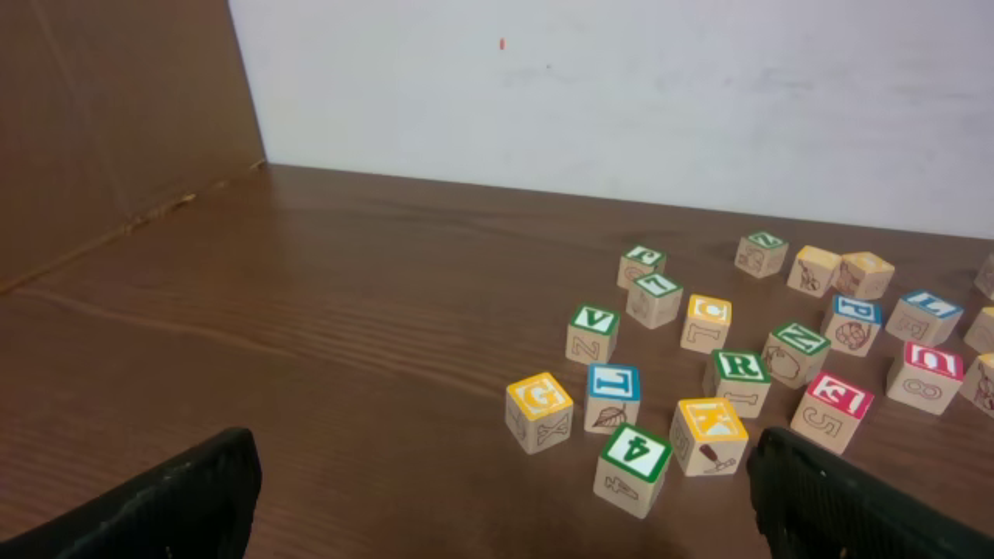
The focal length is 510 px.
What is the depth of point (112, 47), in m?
0.496
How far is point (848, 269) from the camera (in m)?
0.426
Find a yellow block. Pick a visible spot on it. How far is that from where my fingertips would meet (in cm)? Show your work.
Where the fingertips would meet: pixel (495, 458), depth ≈ 9.5 cm
Yellow block: pixel (710, 312), depth ≈ 36.2 cm
Forward = object depth - fingertip depth = 36.2 - 9.5 = 26.7 cm
Right of the fingertips ≈ 15.2 cm
Down from the fingertips ≈ -1.0 cm
Distance = sqrt(forward^2 + right^2 + down^2) = sqrt(26.7^2 + 15.2^2 + (-1.0)^2) = 30.7 cm
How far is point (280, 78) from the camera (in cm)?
64.9
